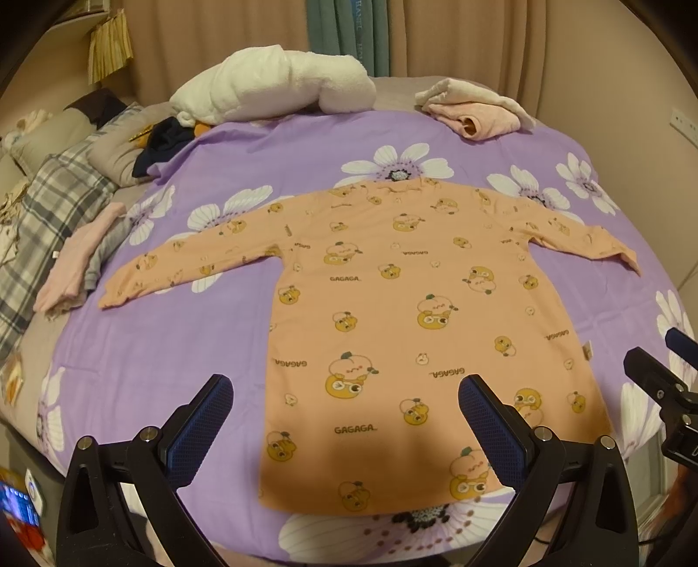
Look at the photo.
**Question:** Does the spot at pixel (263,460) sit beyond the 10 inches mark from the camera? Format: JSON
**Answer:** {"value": false}

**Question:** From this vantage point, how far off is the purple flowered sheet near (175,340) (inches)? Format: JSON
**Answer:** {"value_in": 11.0}

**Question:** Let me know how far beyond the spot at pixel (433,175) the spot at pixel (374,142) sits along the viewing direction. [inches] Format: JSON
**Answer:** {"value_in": 2.8}

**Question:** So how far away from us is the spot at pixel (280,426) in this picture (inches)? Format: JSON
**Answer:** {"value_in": 8.0}

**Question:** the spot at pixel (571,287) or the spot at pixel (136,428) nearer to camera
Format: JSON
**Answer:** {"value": "spot at pixel (136,428)"}

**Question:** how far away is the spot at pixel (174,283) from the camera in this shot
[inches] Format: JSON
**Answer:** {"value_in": 13.0}

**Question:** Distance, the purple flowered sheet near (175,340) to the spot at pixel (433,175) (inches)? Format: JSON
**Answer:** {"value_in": 20.2}

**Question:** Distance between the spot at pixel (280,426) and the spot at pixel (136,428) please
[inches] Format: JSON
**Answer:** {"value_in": 7.5}

